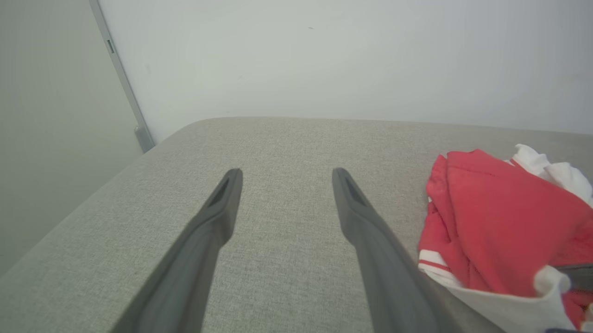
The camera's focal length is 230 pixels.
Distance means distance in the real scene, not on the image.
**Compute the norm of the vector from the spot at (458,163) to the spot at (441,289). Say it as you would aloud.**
twelve centimetres

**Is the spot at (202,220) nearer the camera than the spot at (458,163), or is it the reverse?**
the spot at (202,220)

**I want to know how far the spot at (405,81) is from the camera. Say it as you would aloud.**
fifty-eight centimetres

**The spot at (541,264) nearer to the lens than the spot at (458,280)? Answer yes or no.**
yes

